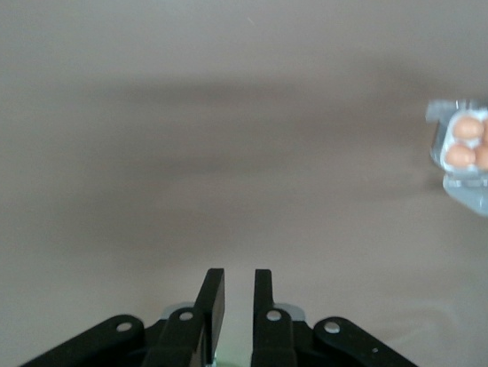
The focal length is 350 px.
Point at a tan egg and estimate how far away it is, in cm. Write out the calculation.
Pixel: (460, 155)
Opposite edges: (447, 150), (473, 163)
Apparent span = √((473 − 447)² + (163 − 150)²) = 29 px
True span ≈ 4.5 cm
Depth = focal length × true span / apparent span = 350 × 4.5 / 29 = 54.3 cm
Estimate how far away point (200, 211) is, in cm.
54.7
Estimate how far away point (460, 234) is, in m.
0.667
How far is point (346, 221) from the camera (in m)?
0.606
